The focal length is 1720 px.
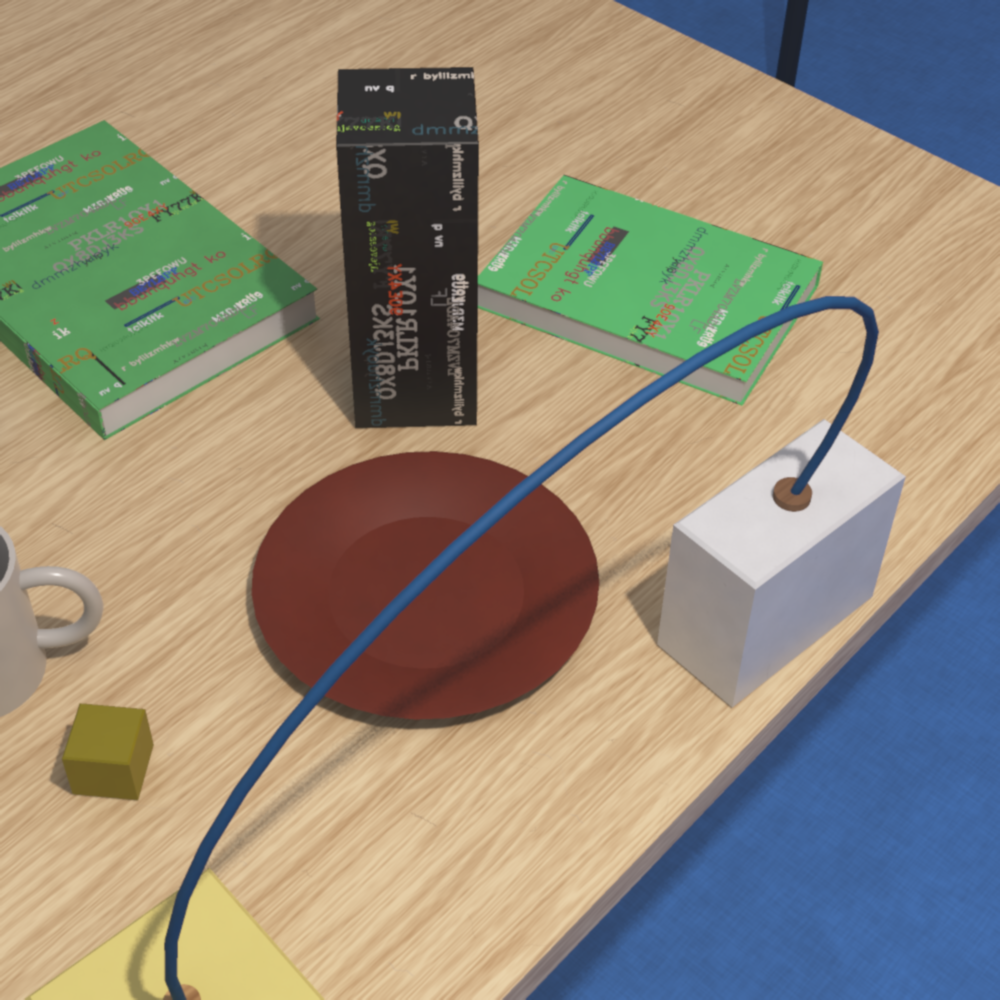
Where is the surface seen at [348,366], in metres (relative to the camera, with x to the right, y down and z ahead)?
(-0.095, -0.083, 1.071)

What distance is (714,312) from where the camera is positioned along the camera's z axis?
1.078 m

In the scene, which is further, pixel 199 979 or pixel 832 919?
pixel 832 919

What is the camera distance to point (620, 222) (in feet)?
3.732

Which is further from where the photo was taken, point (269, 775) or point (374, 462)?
point (374, 462)

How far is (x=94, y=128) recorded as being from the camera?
1.191 metres

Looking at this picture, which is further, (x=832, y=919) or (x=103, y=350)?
(x=832, y=919)

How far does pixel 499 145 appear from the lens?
1.228 m

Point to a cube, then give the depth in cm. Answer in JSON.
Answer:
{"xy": [108, 751], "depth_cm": 83.7}

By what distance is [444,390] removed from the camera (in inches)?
39.91

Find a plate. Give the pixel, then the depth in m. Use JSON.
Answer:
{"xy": [460, 619], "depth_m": 0.932}

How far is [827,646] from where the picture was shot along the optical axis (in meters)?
0.928

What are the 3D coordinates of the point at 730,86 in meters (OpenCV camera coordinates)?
(0.172, -0.309, 1.281)

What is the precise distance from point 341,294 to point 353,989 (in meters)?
0.487

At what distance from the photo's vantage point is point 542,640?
2.998 feet

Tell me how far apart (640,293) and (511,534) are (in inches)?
8.24

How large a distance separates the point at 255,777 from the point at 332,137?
70.4 cm

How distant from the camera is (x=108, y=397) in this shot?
1.013m

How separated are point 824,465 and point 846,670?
3.042 feet
